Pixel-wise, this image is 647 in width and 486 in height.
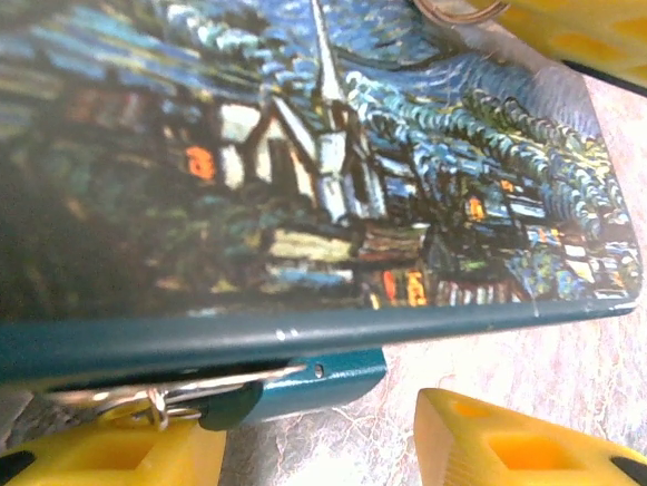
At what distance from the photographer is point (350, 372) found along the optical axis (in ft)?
0.241

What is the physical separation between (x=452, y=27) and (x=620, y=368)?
23.4 centimetres

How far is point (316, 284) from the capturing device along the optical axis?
54mm

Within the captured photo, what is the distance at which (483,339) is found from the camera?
0.170 metres

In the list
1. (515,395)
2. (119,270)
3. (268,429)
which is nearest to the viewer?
(119,270)

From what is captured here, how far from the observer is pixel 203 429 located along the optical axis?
76 mm

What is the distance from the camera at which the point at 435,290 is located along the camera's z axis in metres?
0.063

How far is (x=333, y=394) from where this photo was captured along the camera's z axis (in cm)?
7.5

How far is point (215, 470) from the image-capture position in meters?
0.086

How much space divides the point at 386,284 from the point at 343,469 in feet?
0.266

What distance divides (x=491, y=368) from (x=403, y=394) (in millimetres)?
49

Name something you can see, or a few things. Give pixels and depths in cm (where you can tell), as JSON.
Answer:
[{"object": "teal-blue padlock", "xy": [303, 381], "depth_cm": 6.9}, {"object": "painted box", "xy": [297, 145]}, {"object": "metal ring", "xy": [453, 6]}]

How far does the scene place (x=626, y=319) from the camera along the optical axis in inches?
9.94

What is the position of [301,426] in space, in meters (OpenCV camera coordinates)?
(-0.006, 0.048, 0.114)

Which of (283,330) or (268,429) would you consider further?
(268,429)

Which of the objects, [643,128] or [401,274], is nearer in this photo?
[401,274]

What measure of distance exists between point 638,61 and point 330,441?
0.347ft

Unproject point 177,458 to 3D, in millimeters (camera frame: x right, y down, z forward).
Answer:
(-22, 32, 64)
